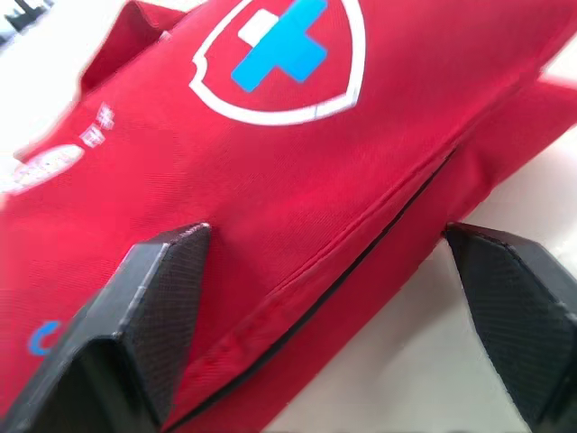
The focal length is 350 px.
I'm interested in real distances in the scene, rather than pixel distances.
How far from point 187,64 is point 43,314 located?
9.1 centimetres

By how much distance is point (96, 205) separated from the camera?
0.117m

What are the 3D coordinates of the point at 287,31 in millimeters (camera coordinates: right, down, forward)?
(-2, -55, 104)

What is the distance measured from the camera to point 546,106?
92mm

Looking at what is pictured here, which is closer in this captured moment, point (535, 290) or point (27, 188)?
point (535, 290)

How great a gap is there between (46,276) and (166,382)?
0.221 feet

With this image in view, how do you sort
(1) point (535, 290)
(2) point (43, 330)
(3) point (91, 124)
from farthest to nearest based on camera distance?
(3) point (91, 124) → (2) point (43, 330) → (1) point (535, 290)

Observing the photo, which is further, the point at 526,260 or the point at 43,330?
the point at 43,330

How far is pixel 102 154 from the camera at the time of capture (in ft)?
0.416

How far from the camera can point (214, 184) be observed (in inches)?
4.02

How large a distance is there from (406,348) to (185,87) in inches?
4.27

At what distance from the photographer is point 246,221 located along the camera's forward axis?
0.095 meters

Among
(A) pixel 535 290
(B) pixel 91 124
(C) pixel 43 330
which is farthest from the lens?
(B) pixel 91 124

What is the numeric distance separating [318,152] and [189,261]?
43 mm

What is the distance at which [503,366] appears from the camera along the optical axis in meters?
0.075

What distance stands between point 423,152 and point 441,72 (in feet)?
0.064

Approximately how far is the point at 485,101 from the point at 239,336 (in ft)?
0.276

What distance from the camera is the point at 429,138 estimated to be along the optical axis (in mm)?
86

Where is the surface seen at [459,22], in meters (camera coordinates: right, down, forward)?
(0.039, -0.045, 0.081)

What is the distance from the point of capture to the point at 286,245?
0.292ft

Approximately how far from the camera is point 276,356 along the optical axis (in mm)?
95

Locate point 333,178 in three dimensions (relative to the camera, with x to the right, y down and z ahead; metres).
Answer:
(0.011, -0.010, 0.090)

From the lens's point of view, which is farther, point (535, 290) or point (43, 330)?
point (43, 330)
